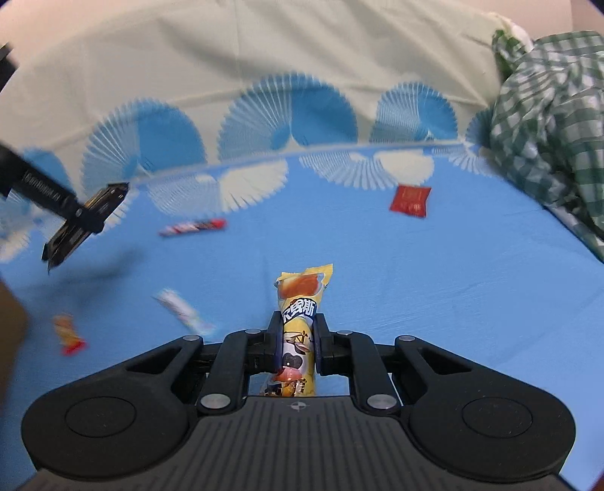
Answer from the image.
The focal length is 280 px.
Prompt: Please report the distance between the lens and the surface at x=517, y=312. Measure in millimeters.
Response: It's roughly 233 mm from the lens.

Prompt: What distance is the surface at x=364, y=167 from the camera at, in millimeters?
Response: The depth is 500 mm.

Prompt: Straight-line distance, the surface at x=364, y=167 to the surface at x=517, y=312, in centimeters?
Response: About 36.5 cm.

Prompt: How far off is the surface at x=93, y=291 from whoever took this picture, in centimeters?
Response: About 29.7 cm.

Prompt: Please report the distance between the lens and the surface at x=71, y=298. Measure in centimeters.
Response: I'd estimate 28.7 cm.

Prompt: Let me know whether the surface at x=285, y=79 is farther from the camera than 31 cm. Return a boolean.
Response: true

